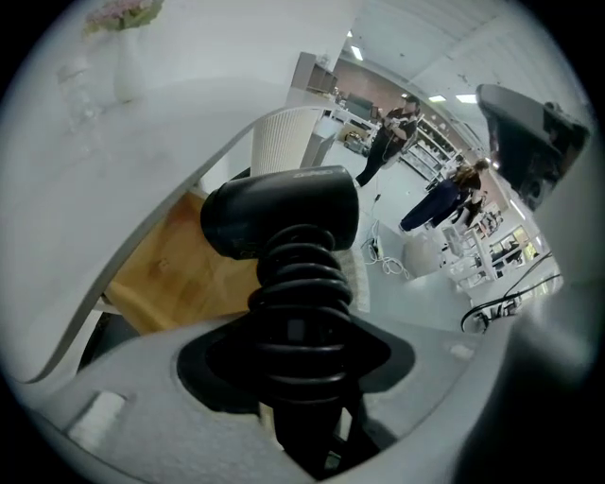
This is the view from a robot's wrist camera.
**the depth at the spot at 392,284? I need it in metres. A rough figure will do.**
1.01

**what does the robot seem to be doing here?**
It seems to be handling a black hair dryer-like object with a coiled cord next to a white table.

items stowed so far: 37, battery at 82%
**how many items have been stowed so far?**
37 items have been stowed so far.

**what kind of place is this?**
It's a bright indoor workspace with a white table in front and cluttered shelves and benches behind.

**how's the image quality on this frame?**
Fisheye distortion, dark corners, somewhat soft.

**I wonder if the hair dryer located at 285,214 is further away from the camera than the spot at 344,111. Write 1 for yes and 0 for no.**
0

